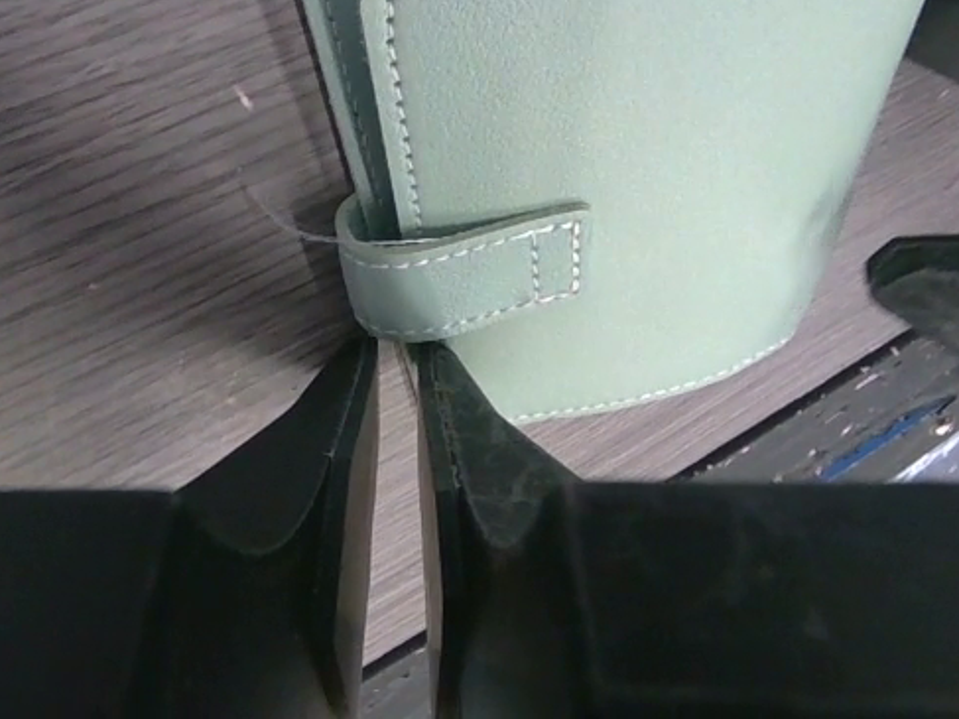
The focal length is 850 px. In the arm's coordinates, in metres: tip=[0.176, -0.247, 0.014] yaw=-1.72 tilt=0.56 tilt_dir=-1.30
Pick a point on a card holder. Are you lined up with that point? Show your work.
Card holder: at (613, 28)
Where the gripper would land: (380, 342)
Error right in the image ≈ 0.017 m
Error up in the image ≈ 0.065 m
Image right, in the arm's axes = (cos(yaw), sin(yaw)) = (cos(-1.72), sin(-1.72)) = (-0.149, -0.989)
Image up, in the arm's axes = (-sin(yaw), cos(yaw)) = (0.989, -0.149)
Move = error right × image right + error up × image up = 0.017 × (-0.149, -0.989) + 0.065 × (0.989, -0.149) = (0.062, -0.026) m
Target = tip + move = (0.176, -0.247) + (0.062, -0.026) = (0.238, -0.273) m
Distance to move = √(0.062² + (-0.026)²) = 0.067 m
Lined up (within 0.02 m)? 0.067 ≥ 0.02, so no
